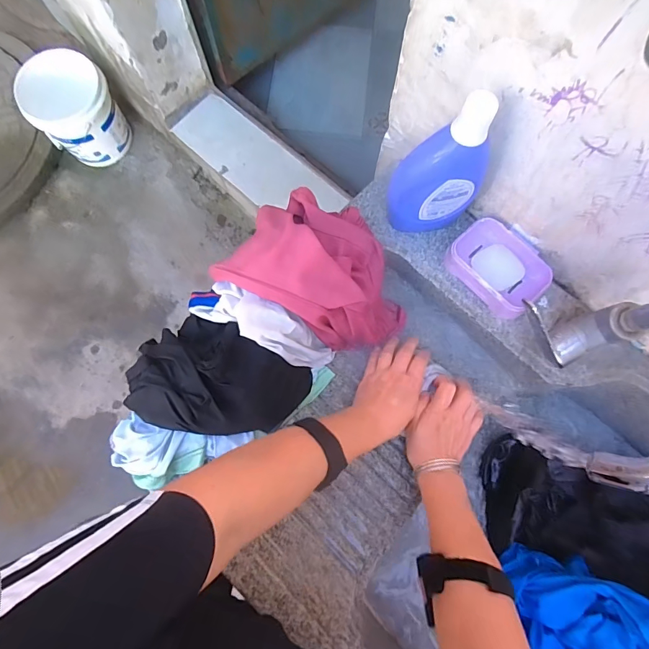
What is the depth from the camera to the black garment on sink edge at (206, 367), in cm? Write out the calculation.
Opposite edges: (136, 361), (308, 395)
Physical span parallel to the image plane ≈ 20.7 cm
Span in the image = √((308 − 136)² + (395 − 361)²) = 175 px
Focal length ≈ 410 px
Depth = focal length × physical span ÷ span in the image = 410 × 20.7 ÷ 175 = 48.5 cm
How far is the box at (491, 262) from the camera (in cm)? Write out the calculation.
Opposite edges: (463, 231), (536, 301)
Physical span parallel to the image plane ≈ 13.2 cm
Span in the image = √((536 − 463)² + (301 − 231)²) = 101 px
Depth = focal length × physical span ÷ span in the image = 410 × 13.2 ÷ 101 = 53.6 cm
